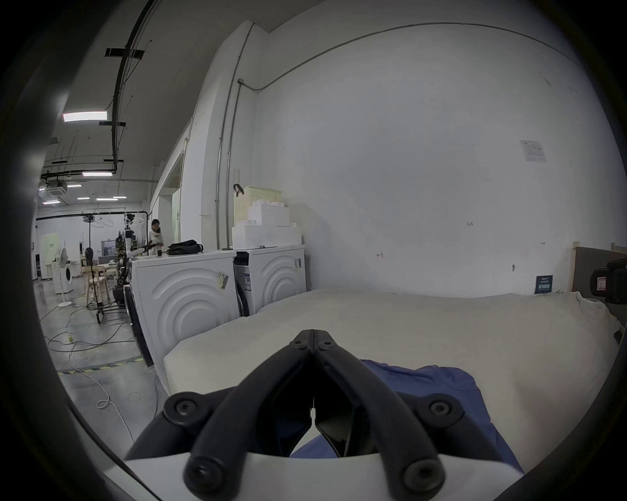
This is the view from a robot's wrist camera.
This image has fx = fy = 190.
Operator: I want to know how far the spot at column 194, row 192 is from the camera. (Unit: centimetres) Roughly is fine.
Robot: approximately 170 centimetres
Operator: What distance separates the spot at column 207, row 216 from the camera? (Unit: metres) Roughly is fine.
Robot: approximately 1.65 metres
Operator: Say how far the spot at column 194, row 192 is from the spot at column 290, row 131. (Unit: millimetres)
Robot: approximately 1242 millimetres
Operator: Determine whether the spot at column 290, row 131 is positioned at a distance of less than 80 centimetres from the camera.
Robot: no
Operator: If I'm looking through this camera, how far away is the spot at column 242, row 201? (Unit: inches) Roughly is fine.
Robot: approximately 55 inches
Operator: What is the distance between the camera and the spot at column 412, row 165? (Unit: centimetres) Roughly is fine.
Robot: approximately 109 centimetres
